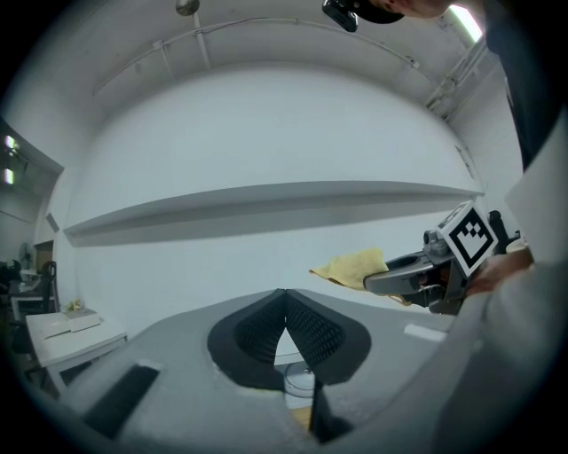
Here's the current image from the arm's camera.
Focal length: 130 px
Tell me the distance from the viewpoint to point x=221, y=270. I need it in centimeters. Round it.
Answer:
56 cm or so.
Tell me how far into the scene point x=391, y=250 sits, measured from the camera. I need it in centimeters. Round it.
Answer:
About 63 cm.
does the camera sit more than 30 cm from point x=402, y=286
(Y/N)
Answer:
N
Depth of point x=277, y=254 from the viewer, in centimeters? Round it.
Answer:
Its depth is about 60 cm.
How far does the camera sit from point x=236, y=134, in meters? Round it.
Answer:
Maybe 0.55 m.
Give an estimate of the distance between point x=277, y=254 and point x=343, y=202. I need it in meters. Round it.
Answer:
It's about 0.44 m.
